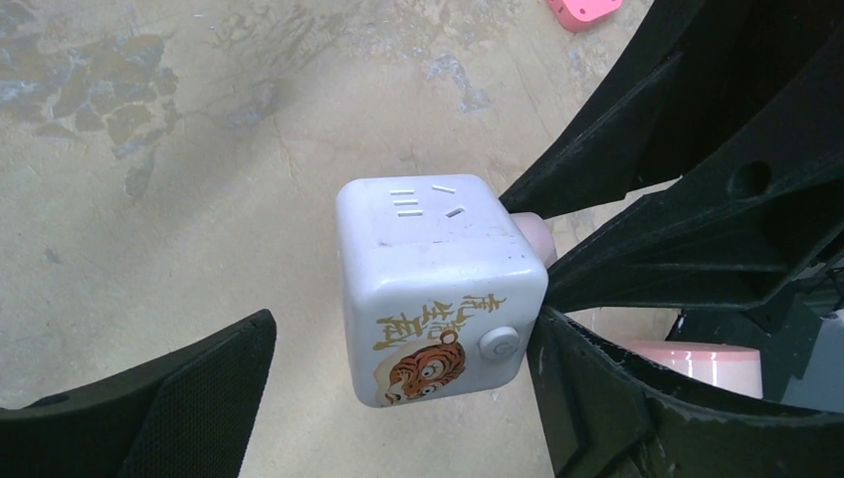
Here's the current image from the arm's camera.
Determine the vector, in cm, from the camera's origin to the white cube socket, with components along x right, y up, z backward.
[0.4, -0.7, -11.2]
